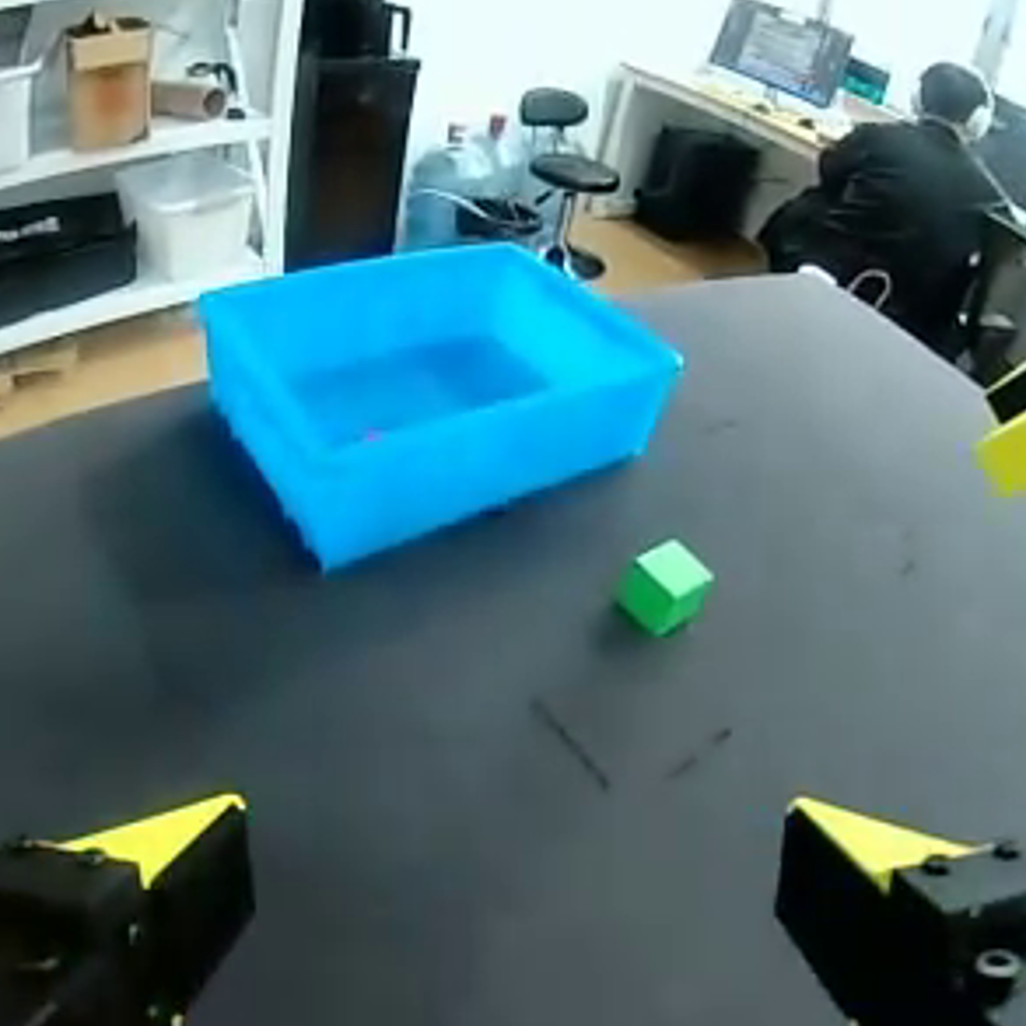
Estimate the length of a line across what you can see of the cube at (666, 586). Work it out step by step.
Actual span ≈ 4.4 cm
Edges: (630, 623), (694, 558)
Apparent span = √((694 − 630)² + (623 − 558)²) = 91 px
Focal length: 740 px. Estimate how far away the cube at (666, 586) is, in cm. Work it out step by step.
Distance from the camera = focal length × actual span / apparent span = 740 × 4.4 / 91 = 35.8 cm
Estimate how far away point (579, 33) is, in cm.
216.9
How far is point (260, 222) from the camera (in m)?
1.71
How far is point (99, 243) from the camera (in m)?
1.48
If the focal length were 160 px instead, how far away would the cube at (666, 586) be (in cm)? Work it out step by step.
Distance from the camera = focal length × actual span / apparent span = 160 × 4.4 / 91 = 7.7 cm
